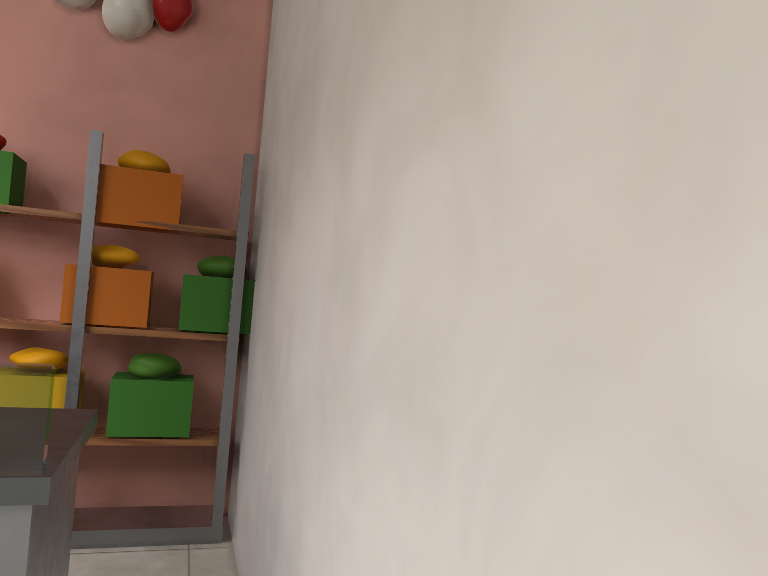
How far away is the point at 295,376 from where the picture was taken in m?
1.75

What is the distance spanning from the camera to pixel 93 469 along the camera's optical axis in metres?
3.06

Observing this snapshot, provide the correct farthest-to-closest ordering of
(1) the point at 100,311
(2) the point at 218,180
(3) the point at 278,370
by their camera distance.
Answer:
(2) the point at 218,180
(1) the point at 100,311
(3) the point at 278,370

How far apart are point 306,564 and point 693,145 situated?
1295 mm

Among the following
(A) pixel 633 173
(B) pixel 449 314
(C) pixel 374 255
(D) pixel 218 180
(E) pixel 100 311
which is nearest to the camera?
(A) pixel 633 173

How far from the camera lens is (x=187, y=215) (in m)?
3.19

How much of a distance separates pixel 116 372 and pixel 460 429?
2675 millimetres

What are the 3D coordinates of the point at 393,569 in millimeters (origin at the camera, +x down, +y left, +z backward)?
(404, -14, -886)

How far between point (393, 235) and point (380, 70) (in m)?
0.37

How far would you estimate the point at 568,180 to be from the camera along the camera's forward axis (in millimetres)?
554

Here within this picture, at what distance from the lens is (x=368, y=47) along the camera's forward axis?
4.201 ft

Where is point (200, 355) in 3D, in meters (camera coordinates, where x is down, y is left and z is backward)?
(0.351, 0.955, -3.217)

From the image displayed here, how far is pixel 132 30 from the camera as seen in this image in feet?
9.99

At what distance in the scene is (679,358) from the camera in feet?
1.36

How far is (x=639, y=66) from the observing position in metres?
0.48

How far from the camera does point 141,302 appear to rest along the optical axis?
282.9cm

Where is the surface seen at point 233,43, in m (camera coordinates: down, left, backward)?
(-1.289, 0.794, -3.259)

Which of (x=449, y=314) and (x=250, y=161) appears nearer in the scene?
(x=449, y=314)

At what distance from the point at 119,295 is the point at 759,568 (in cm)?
283.3

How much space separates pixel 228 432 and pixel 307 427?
60.16 inches

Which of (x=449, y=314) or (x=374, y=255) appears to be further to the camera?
(x=374, y=255)

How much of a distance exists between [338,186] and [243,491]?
1764 millimetres

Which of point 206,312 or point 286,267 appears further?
point 206,312
